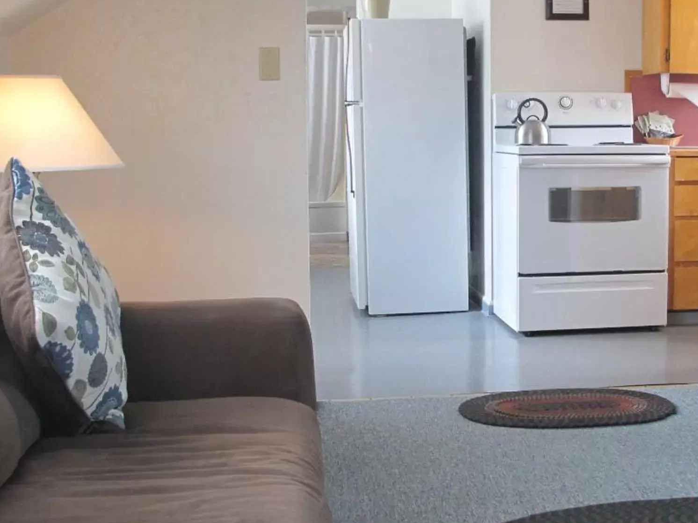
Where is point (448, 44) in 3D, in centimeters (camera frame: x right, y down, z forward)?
(54, -117, 563)

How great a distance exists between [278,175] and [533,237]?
1847 mm

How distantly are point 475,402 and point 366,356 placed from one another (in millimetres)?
1021

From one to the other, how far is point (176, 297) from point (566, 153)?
2.25m

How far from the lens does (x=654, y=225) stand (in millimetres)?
5090

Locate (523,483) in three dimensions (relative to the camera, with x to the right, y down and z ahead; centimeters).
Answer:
(47, 60, 281)

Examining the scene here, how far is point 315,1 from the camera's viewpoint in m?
8.59

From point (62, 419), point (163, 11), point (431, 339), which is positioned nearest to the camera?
point (62, 419)

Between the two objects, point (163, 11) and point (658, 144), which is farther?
point (658, 144)

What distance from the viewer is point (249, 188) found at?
3587 millimetres

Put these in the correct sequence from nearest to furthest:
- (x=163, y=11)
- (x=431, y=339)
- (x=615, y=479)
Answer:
(x=615, y=479), (x=163, y=11), (x=431, y=339)

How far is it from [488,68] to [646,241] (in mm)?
1369

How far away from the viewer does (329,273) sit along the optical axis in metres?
7.69

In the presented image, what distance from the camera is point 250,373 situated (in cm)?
233

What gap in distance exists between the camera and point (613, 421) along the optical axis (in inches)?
133

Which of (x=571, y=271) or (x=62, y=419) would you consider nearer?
(x=62, y=419)

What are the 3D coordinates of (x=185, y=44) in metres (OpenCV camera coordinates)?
(-0.53, -0.71, 3.51)

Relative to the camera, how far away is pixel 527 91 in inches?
225

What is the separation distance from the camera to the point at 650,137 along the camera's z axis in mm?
5712

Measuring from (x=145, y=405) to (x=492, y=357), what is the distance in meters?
2.58

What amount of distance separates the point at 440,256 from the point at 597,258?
1018 mm

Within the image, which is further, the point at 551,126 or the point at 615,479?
the point at 551,126

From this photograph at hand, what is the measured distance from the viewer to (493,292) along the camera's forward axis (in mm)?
5647
